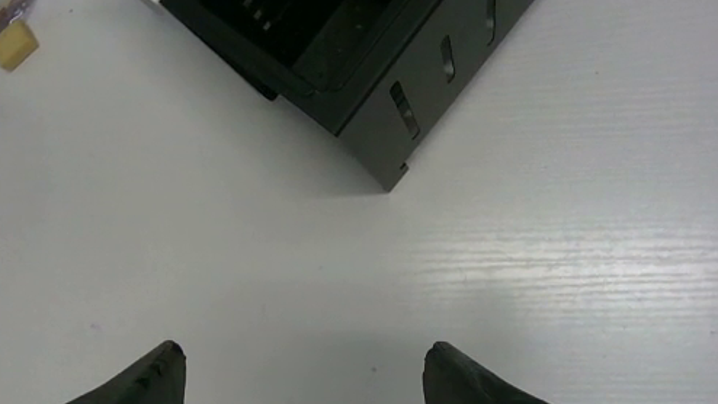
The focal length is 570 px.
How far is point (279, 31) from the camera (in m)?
0.310
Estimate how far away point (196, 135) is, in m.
0.387
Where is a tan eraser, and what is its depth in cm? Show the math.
Position in the image: (15, 44)
Edges: (1, 32), (25, 57)
Size in the image = √((25 − 1)² + (57 − 32)²) = 35 px
Real size ≈ 2.6 cm
Distance from the camera = focal length × real size ÷ size in the image = 570 × 2.6 ÷ 35 = 42.3 cm
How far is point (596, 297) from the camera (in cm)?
31.1
